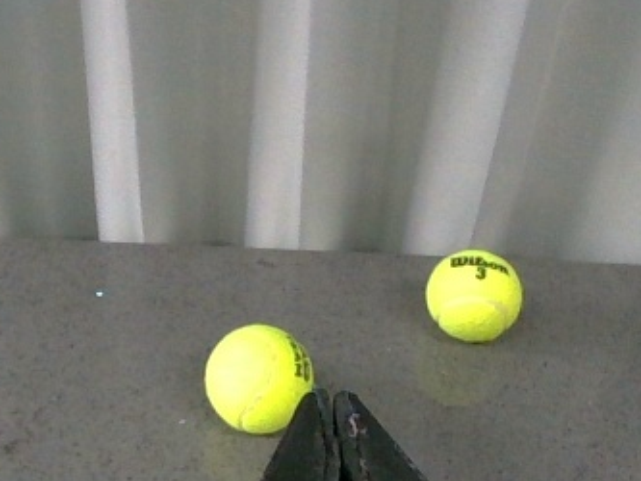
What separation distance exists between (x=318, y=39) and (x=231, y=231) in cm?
20.0

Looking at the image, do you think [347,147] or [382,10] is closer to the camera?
[382,10]

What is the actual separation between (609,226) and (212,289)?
14.25 inches

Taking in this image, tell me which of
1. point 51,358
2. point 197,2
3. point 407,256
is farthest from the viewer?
point 407,256

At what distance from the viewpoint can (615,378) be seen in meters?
0.58

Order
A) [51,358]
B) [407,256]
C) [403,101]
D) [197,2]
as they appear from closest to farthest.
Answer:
[51,358]
[197,2]
[403,101]
[407,256]

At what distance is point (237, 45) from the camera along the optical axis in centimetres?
60.9

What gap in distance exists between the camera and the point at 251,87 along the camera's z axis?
0.62 meters

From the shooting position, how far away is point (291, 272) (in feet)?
2.16

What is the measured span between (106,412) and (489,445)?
0.809 feet

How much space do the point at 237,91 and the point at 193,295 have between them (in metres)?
0.17

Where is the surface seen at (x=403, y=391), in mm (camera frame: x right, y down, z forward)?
(56, 104, 536)

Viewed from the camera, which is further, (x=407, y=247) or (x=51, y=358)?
(x=407, y=247)

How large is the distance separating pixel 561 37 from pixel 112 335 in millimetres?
418

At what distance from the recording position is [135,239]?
671mm

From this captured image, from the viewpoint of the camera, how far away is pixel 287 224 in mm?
675

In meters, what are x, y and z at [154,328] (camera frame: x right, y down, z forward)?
(-0.124, 0.066, 0.567)

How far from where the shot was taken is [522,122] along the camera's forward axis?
652 mm

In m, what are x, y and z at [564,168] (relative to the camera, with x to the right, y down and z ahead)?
(0.212, -0.063, 0.694)

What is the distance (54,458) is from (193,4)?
0.35 metres

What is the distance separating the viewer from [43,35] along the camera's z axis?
1.974 feet

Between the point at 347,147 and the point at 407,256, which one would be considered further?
the point at 407,256

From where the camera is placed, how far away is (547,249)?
2.415 ft
